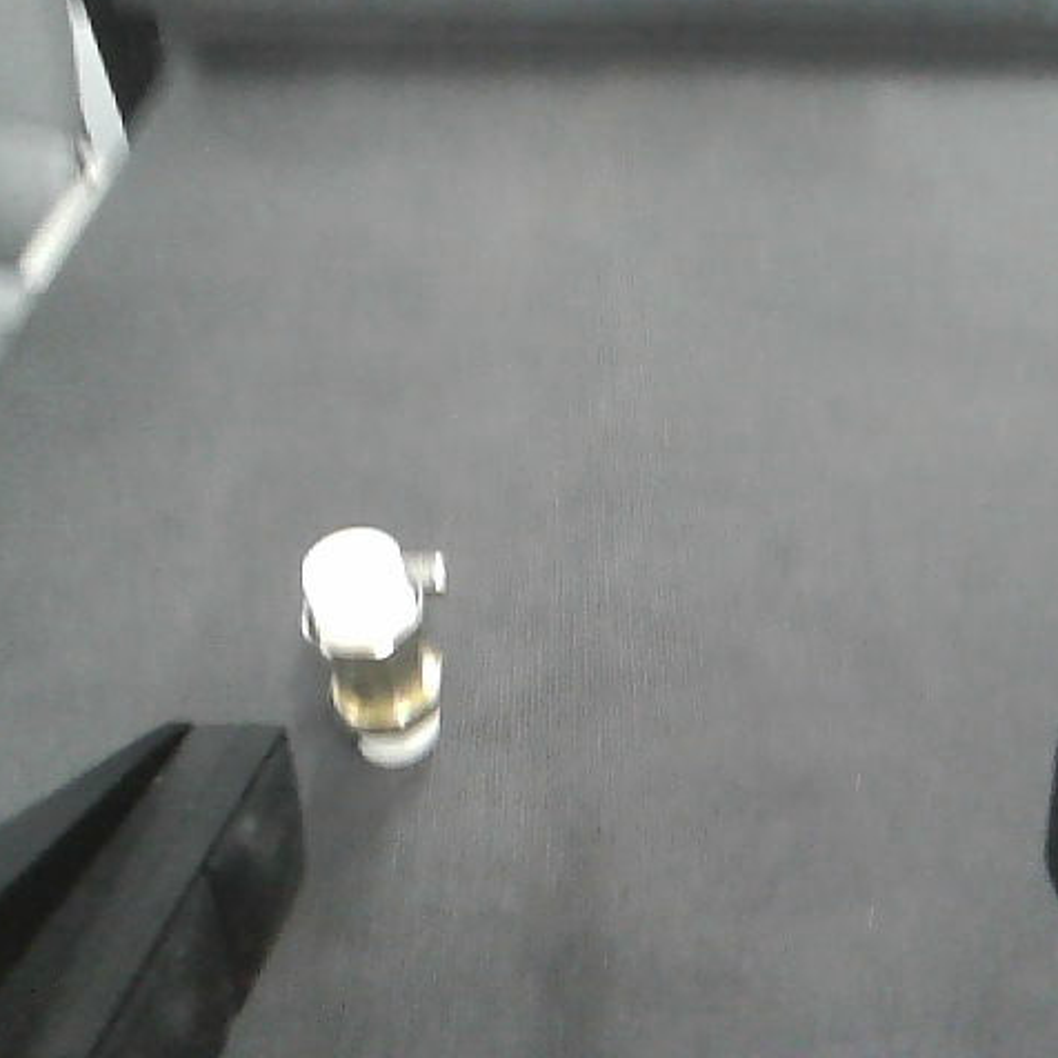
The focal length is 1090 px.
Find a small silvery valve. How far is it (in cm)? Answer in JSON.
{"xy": [365, 585], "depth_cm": 35.8}
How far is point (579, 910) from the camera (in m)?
0.376
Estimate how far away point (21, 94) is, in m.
1.015
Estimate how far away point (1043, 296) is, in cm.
65.0
